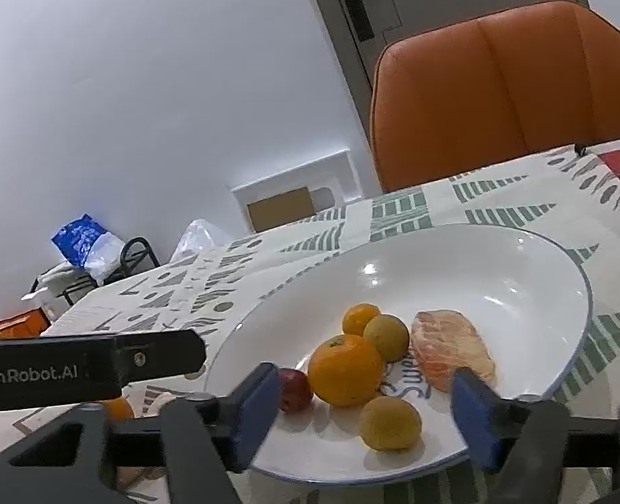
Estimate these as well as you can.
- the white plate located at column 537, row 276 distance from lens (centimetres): 24.7
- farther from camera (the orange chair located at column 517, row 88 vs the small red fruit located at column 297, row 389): orange chair
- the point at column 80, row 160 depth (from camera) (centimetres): 194.1
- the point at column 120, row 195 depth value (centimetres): 197.5
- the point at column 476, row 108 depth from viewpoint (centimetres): 71.1
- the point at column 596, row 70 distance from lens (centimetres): 63.9
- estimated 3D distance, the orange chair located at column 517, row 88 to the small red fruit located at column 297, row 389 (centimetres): 64.7
